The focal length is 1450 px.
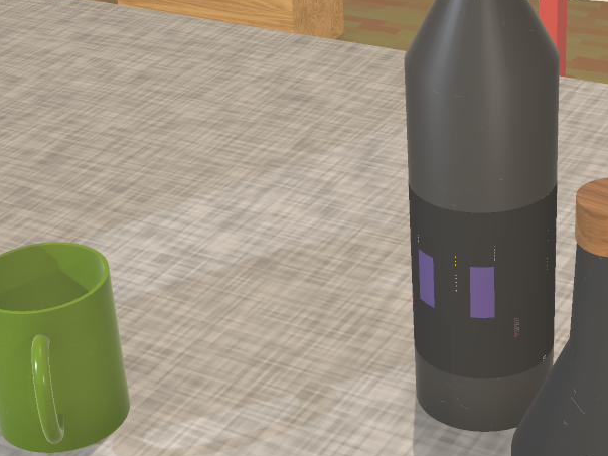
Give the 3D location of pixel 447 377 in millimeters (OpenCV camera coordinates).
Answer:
(88, 92, 887)

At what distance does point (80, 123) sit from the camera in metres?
1.342

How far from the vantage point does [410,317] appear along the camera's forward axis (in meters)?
1.016

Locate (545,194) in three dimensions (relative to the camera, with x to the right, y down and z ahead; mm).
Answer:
(139, -19, 833)

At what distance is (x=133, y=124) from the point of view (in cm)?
133.3

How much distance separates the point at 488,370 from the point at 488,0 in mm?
229

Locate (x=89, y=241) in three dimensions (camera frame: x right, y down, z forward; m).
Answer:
(-0.170, 0.010, 1.144)

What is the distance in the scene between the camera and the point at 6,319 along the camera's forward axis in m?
0.863

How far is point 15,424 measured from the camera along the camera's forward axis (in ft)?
2.970

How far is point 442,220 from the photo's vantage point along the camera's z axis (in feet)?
2.736

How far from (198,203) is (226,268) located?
11.0cm

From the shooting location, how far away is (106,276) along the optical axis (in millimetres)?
890

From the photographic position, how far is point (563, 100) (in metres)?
1.316

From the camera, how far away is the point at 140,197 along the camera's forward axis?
120.3 cm
